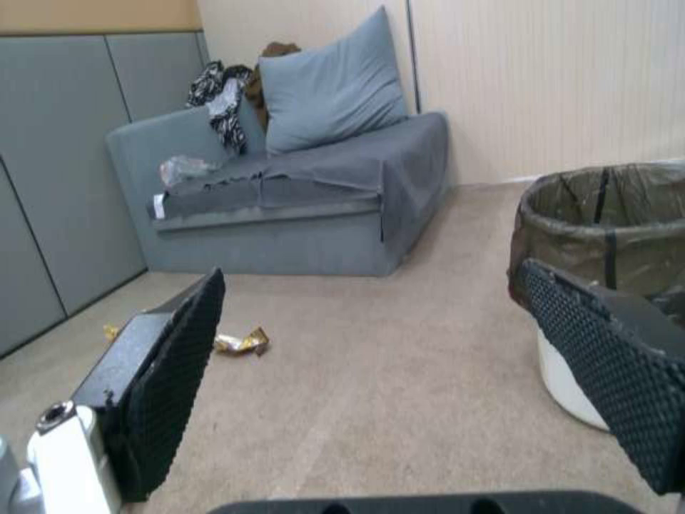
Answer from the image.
Give me the depth of point (x=41, y=398). (in cm) Just the number.
Answer:
103
What's the distance to point (x=446, y=318) from the camera position in cm? Just the number.
Answer:
86
From the camera, how far is point (x=476, y=443) in cm? Just the number.
Answer:
56
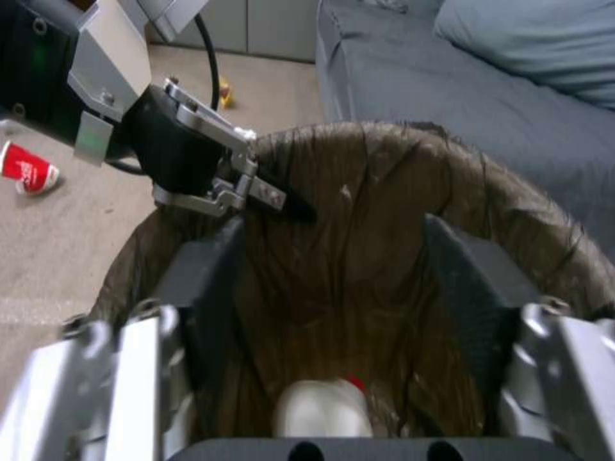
Give me the depth of point (x=434, y=27). (in cm) Just the number.
Answer:
104
What's the distance to point (x=157, y=56) from the camera position in cm? Just the number.
Answer:
155
From the camera, how far is point (x=526, y=27) in cm? Just the number.
Answer:
77
